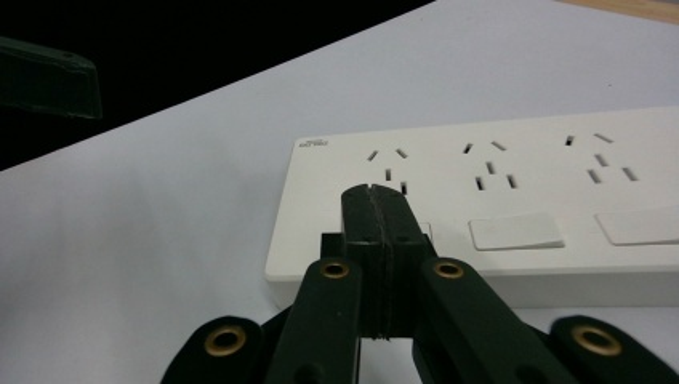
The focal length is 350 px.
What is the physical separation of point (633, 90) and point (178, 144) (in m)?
0.30

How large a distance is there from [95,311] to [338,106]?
0.18 metres

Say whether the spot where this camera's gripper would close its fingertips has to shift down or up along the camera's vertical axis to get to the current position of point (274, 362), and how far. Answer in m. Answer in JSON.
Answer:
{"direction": "down", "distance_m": 0.017}

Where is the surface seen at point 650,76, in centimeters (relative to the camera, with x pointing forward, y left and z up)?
(21.8, -19.7, 7.3)

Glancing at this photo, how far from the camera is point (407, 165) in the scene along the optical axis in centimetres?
16.0

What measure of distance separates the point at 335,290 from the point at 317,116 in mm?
195

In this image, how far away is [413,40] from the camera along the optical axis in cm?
30.7

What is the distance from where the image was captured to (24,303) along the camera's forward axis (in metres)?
0.17

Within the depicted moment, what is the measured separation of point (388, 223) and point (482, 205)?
0.223 feet

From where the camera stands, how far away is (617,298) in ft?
0.40

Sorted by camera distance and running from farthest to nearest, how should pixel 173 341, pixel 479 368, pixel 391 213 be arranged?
pixel 173 341, pixel 391 213, pixel 479 368

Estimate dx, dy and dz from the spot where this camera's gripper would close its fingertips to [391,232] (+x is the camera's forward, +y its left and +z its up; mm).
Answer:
(-31, -3, -3)

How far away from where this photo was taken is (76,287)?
0.559 feet

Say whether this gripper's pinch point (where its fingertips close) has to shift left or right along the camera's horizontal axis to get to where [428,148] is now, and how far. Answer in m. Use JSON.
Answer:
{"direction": "right", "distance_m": 0.034}

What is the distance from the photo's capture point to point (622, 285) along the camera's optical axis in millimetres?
117

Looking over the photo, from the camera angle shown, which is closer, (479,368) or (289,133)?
(479,368)

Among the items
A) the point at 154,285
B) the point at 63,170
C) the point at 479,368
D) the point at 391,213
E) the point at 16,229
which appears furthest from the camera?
the point at 63,170

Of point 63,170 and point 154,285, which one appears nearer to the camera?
point 154,285

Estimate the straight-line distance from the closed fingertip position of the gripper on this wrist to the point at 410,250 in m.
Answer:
0.04

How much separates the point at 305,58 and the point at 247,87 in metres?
0.06

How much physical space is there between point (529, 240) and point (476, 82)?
158 millimetres

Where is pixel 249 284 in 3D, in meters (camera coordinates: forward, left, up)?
(0.157, 0.041, -0.042)

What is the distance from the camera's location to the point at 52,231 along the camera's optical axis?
0.666 feet

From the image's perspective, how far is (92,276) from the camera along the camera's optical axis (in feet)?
0.57

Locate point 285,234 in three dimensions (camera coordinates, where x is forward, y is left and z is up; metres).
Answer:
(0.143, 0.022, -0.018)

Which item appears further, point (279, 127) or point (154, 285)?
point (279, 127)

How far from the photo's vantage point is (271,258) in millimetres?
136
